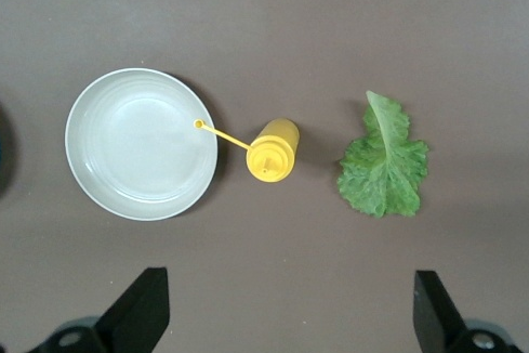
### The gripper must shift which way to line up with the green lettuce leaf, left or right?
Right

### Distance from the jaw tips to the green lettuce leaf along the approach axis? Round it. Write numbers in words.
Thirty-six centimetres

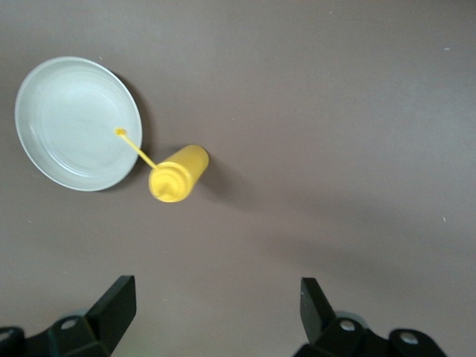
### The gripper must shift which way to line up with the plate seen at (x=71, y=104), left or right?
Left

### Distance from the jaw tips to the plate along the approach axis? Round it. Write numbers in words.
Thirty centimetres

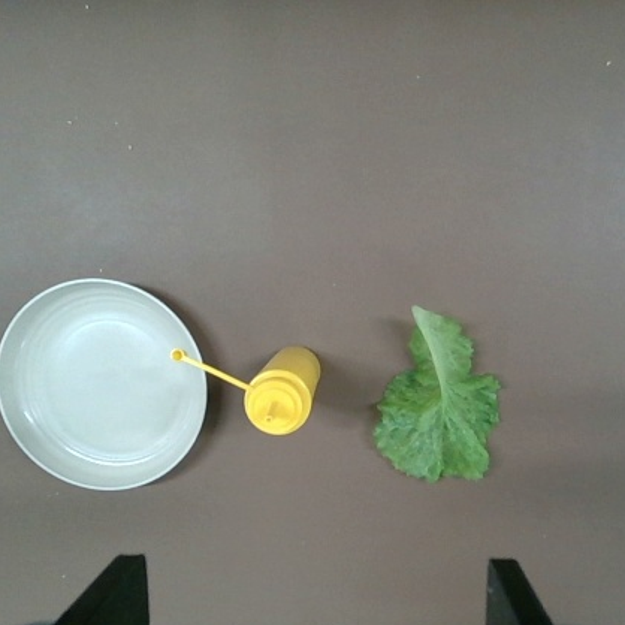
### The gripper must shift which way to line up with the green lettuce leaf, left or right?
Right

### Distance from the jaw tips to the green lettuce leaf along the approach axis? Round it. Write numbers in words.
Thirty-six centimetres

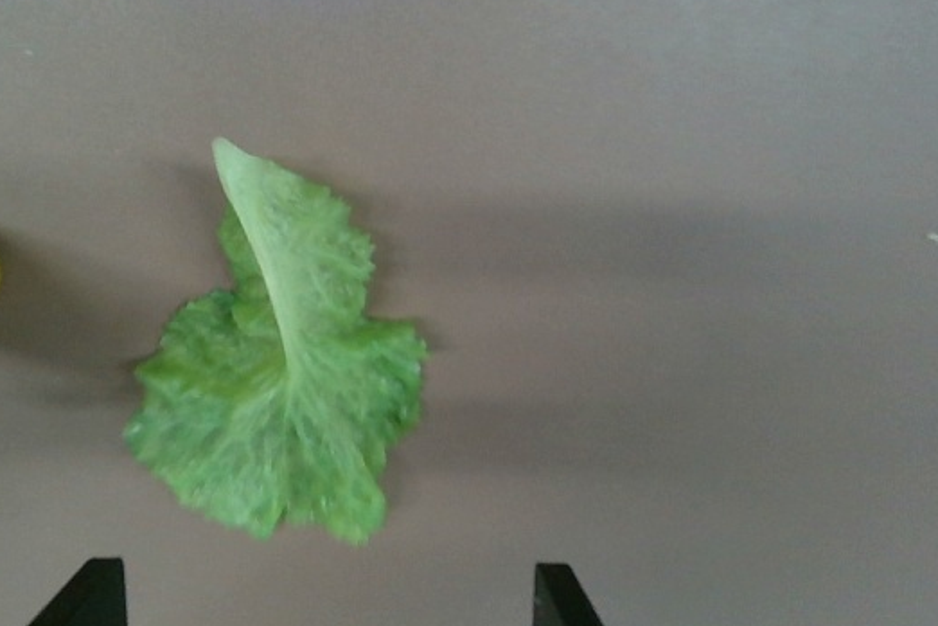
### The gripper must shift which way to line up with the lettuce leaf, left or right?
Left

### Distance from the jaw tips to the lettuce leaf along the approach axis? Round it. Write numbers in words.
Eleven centimetres

